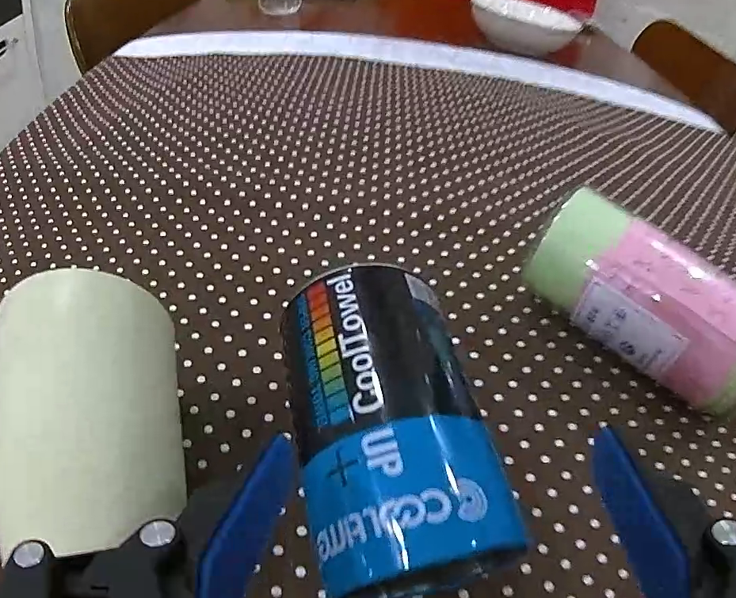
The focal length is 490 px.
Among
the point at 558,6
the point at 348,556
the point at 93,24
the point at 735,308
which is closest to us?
the point at 348,556

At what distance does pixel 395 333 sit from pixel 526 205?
21.7 centimetres

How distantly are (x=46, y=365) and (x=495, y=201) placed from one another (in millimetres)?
293

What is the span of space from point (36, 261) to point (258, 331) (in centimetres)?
16.7

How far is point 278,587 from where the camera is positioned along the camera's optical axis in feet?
0.514

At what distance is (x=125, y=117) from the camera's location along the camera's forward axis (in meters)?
0.389

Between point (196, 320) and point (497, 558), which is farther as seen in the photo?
point (196, 320)

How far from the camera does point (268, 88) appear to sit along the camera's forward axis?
1.444 feet

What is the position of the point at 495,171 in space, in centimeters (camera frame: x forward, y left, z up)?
(36.1, -9.7, 10.0)

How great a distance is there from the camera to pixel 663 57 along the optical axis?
0.857 m

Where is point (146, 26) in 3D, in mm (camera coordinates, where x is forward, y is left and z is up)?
(677, 393, 457)

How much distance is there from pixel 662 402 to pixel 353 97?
14.48 inches

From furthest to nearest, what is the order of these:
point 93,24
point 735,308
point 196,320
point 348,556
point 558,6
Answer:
point 558,6 → point 93,24 → point 196,320 → point 735,308 → point 348,556

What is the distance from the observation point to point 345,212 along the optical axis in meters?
0.308

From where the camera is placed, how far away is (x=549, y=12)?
0.654m

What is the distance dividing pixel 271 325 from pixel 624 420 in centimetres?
18.4

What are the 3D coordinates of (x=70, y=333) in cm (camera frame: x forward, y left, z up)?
(13.6, 9.7, -1.0)

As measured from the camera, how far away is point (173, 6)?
2.408 feet

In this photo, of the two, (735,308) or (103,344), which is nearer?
(103,344)

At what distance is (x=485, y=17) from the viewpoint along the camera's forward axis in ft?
1.968

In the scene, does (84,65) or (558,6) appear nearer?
(84,65)

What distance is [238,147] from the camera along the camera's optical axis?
0.359 metres

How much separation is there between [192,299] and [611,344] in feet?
0.721
